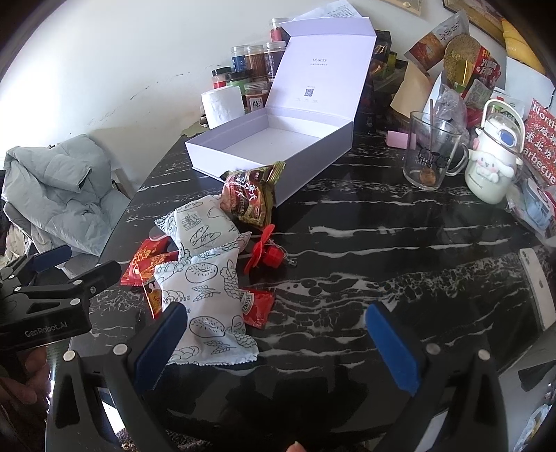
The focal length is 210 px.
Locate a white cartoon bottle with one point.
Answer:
[493, 163]

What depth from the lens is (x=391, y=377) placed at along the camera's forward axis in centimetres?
13.3

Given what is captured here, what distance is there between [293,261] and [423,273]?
0.147 metres

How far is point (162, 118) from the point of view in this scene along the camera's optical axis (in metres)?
0.611

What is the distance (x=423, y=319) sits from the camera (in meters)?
0.160

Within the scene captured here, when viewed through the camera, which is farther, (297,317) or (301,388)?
(297,317)

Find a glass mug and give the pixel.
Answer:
[431,153]

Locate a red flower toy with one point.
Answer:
[263,250]

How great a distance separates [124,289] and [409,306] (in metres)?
0.329

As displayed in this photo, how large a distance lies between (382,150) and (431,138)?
0.543 feet

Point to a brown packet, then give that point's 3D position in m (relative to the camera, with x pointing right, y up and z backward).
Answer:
(250, 198), at (-0.029, 0.049, -0.242)

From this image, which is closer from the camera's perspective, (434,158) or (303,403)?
(303,403)

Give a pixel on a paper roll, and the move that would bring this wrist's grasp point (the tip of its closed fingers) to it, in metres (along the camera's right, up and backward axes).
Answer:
(222, 104), offset (-0.115, 0.328, -0.250)

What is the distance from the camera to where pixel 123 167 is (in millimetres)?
743

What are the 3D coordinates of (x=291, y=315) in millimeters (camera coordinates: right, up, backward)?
(14, -68, -186)

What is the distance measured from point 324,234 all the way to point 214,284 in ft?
0.456

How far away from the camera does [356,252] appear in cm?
22.1

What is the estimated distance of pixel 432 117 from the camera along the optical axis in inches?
9.31

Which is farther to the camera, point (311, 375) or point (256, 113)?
point (256, 113)

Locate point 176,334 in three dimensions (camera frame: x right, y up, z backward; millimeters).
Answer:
(-50, -47, -91)

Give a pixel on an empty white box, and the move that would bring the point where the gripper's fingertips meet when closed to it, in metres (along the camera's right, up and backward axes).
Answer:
(312, 167), offset (0.054, 0.146, -0.172)

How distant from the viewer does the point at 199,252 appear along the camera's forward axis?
199mm

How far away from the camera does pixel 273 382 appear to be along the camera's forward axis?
0.485 ft
